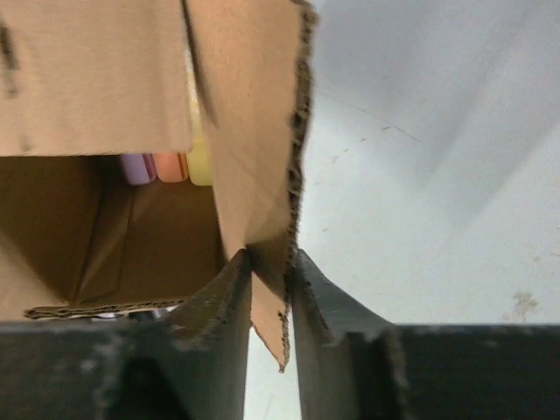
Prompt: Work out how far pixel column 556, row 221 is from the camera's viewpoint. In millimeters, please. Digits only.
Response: 195

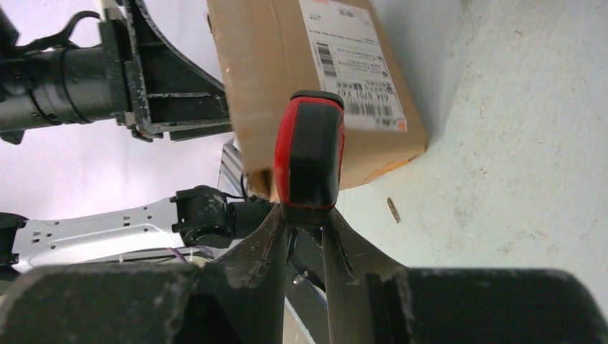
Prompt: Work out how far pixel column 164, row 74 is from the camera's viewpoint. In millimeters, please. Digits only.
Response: 231

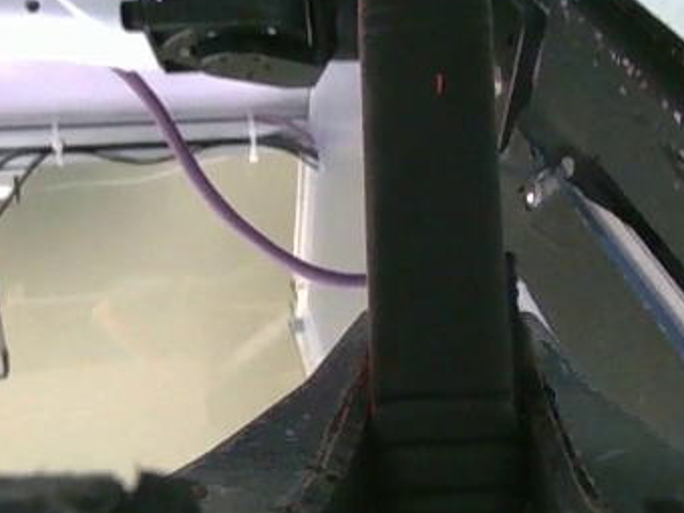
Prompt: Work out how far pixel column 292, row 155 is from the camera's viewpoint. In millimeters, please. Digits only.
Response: 782

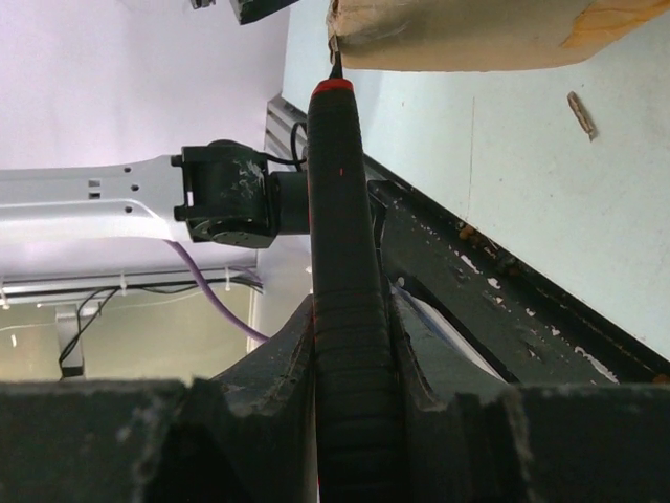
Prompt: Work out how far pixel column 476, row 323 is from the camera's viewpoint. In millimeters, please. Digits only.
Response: 275

